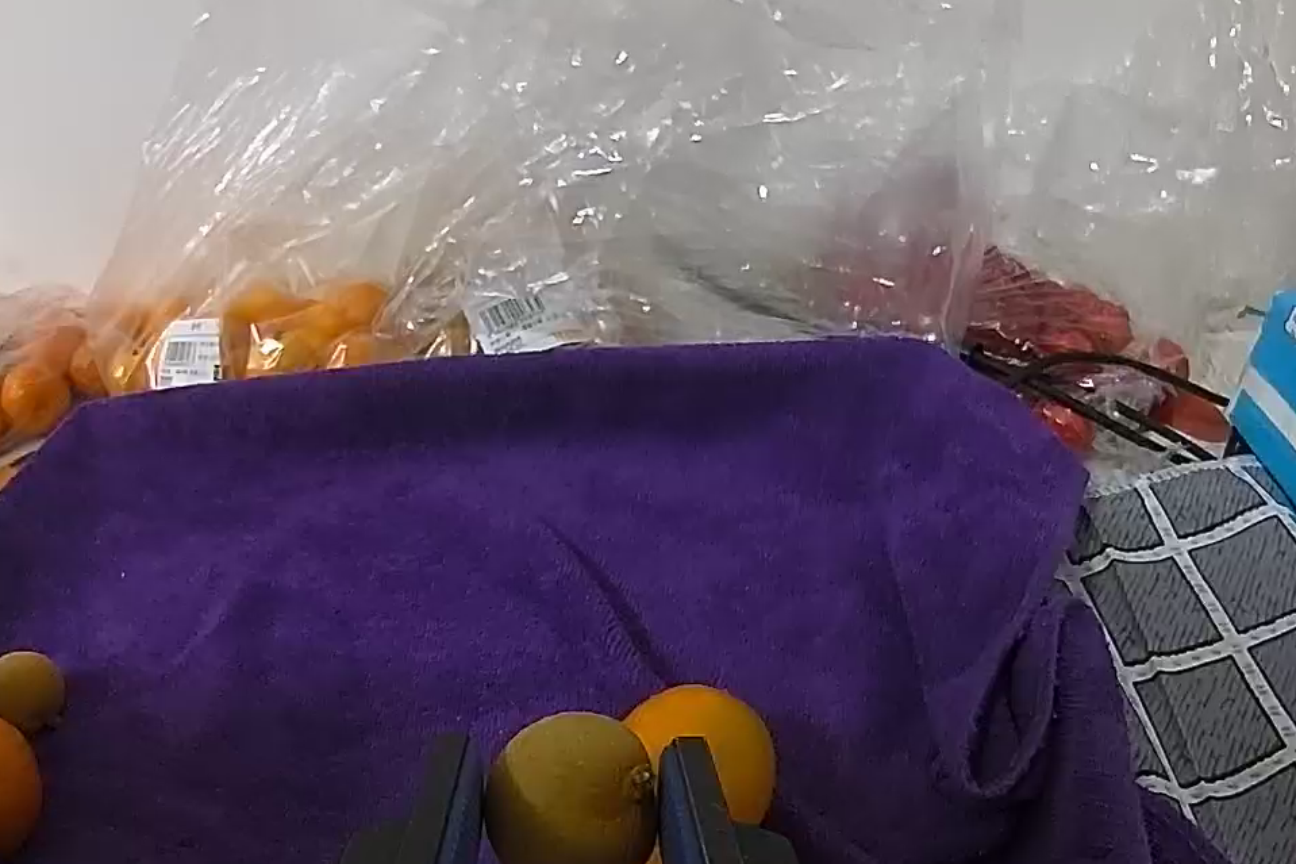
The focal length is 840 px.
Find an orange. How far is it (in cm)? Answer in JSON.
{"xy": [692, 711], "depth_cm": 15.2}
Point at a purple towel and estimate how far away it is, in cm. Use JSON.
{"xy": [272, 583], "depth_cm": 24.4}
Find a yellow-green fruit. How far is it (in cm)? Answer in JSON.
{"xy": [572, 802], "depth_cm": 10.7}
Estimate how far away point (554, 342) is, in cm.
28.3
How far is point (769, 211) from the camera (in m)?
0.25
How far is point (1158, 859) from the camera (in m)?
0.13
